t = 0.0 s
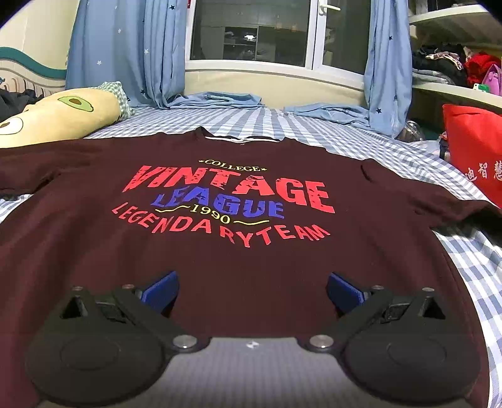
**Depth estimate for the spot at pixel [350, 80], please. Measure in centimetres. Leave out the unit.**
122.8

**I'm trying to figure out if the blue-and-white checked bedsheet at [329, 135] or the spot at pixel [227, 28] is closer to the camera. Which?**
blue-and-white checked bedsheet at [329, 135]

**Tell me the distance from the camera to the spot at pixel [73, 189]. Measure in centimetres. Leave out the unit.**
27.6

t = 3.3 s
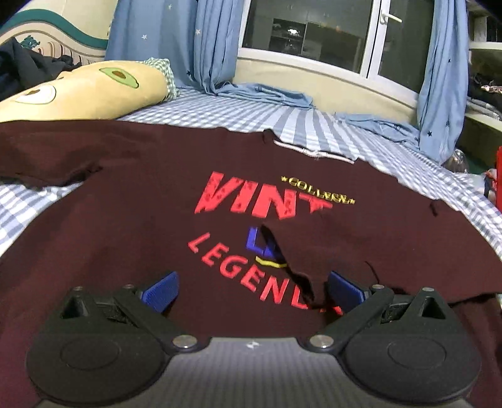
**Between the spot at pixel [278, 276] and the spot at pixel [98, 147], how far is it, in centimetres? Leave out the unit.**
34.9

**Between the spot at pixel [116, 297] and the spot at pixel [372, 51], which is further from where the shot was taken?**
spot at pixel [372, 51]

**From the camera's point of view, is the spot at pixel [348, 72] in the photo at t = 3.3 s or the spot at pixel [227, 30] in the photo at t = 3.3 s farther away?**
spot at pixel [348, 72] in the photo at t = 3.3 s

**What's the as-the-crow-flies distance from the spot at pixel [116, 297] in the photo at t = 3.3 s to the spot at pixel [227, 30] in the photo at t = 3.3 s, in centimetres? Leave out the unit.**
134.4

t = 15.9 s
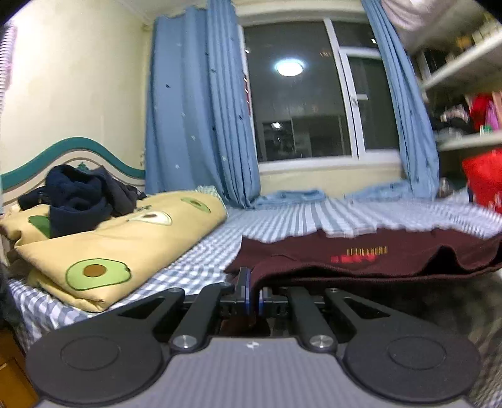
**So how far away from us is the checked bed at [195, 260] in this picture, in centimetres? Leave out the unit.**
62.9

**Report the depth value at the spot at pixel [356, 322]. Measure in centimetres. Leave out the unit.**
6.6

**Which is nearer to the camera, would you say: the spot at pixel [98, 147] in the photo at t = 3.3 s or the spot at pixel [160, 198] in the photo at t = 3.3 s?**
spot at pixel [160, 198] in the photo at t = 3.3 s

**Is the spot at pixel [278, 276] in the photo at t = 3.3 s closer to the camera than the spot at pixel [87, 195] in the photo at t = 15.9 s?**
Yes.

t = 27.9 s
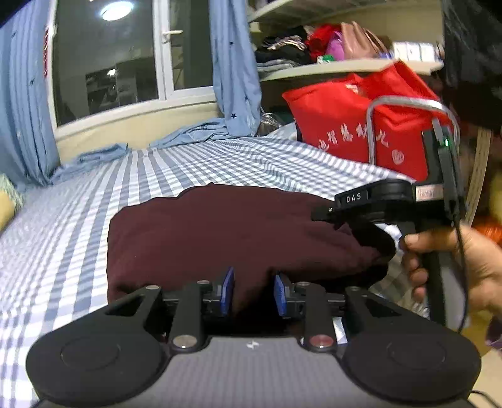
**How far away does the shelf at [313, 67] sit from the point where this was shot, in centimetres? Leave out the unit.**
95.6

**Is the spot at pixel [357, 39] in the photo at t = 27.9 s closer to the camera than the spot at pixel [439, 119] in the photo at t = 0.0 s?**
Yes.

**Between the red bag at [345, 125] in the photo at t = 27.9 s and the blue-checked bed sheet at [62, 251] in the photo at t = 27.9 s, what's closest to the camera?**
blue-checked bed sheet

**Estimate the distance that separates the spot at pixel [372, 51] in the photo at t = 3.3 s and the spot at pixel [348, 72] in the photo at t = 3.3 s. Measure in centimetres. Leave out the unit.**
26.0

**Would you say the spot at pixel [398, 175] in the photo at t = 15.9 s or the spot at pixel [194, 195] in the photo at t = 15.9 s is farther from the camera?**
spot at pixel [398, 175] in the photo at t = 15.9 s

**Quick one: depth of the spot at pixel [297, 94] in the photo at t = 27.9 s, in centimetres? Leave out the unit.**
76.1

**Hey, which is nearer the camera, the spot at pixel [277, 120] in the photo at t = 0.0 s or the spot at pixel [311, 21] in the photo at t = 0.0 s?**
spot at pixel [277, 120] in the photo at t = 0.0 s

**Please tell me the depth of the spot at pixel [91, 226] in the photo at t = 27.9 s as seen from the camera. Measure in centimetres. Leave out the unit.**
44.7

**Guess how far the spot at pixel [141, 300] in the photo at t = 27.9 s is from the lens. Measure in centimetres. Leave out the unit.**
8.4

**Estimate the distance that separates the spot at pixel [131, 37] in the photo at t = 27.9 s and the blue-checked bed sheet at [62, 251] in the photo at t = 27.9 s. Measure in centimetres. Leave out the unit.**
159.2

